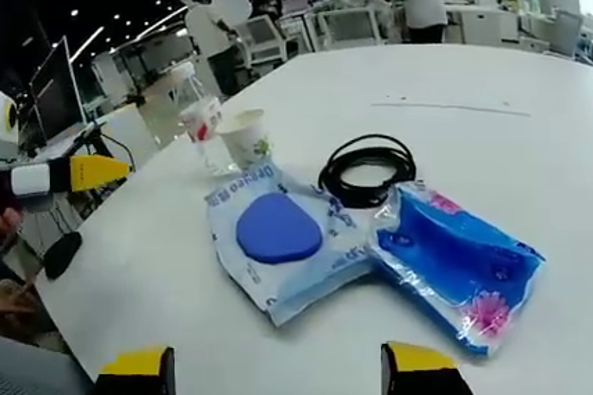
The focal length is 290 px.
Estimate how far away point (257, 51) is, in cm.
269.7
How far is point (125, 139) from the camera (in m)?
1.809
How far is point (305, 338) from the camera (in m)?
0.203
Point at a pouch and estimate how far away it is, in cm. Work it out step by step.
Location: (279, 237)
Edge pixels: (227, 270), (338, 202)
Apparent span = √((338 − 227)² + (270 − 202)²) = 130 px
Physical span ≈ 13.0 cm
Depth = focal length × physical span ÷ apparent span = 290 × 13.0 ÷ 130 = 29.0 cm
